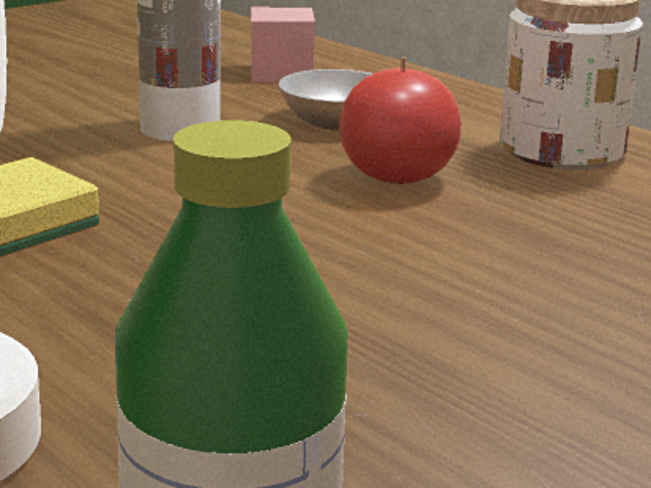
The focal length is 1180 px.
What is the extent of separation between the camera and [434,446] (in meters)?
0.502

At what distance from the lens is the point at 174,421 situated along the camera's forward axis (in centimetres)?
29.9

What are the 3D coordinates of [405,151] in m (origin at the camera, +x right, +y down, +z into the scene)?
(0.051, -0.058, 0.744)

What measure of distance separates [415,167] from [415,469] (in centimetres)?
30.2

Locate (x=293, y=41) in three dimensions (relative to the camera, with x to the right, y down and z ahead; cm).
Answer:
(-2.6, -17.1, 98.6)

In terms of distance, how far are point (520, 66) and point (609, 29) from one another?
0.063m

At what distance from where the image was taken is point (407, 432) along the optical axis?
511 mm

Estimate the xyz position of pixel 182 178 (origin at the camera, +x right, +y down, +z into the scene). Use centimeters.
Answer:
(-3.6, -1.6, 29.4)

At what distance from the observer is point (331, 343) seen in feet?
1.013

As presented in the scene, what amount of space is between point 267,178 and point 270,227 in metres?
0.014

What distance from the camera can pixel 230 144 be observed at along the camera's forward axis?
0.295 meters

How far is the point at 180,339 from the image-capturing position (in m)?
0.295

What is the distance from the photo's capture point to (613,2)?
774mm

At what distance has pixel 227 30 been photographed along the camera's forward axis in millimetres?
1166

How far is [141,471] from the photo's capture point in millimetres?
313
